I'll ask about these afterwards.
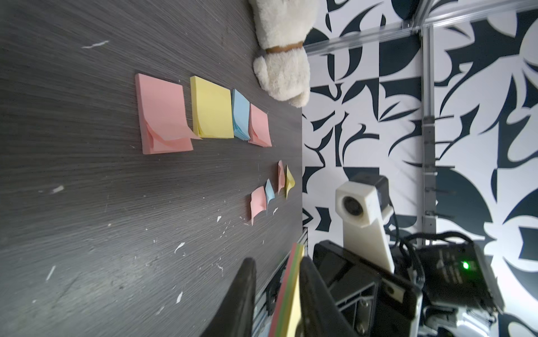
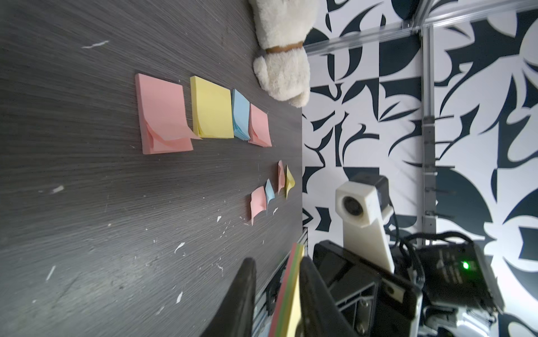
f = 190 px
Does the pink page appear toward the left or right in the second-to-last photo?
left
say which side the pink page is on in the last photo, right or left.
left
